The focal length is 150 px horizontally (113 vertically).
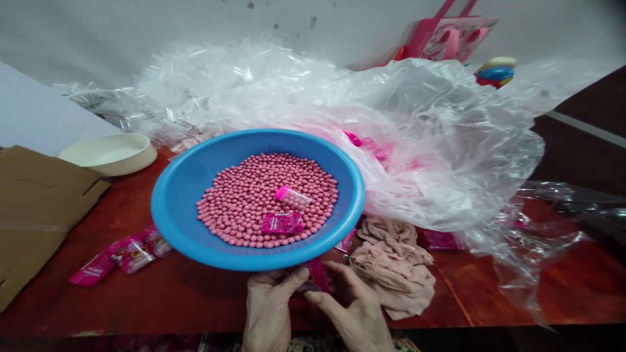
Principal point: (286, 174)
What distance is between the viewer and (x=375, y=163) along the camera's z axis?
0.282 m

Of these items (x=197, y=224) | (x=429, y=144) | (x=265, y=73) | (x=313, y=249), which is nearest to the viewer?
(x=313, y=249)

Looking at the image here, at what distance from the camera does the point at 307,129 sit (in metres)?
0.320

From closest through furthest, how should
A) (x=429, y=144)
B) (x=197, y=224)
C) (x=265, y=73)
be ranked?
(x=197, y=224)
(x=429, y=144)
(x=265, y=73)

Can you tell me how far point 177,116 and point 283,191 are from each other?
1.490ft

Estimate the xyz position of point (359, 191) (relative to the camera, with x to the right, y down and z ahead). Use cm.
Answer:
(11.2, 3.5, 23.6)

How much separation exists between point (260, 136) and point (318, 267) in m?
0.320

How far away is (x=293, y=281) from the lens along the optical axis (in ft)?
0.629

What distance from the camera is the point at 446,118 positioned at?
0.245 m

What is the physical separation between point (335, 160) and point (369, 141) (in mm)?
181

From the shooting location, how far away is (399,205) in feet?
0.827

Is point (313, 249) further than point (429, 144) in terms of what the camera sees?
No

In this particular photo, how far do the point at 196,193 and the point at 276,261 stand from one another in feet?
0.734

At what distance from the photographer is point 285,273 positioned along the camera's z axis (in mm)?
207

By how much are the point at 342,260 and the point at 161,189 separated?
0.334m

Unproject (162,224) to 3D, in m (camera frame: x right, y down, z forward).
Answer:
(-0.163, 0.086, 0.201)

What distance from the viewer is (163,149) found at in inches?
18.00

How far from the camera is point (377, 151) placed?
1.261 ft

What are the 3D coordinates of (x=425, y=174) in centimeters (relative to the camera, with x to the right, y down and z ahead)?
(23.9, -0.1, 26.5)

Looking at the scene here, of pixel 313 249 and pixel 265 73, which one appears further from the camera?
pixel 265 73

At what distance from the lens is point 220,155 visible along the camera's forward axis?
0.344 meters

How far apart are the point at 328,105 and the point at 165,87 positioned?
499mm
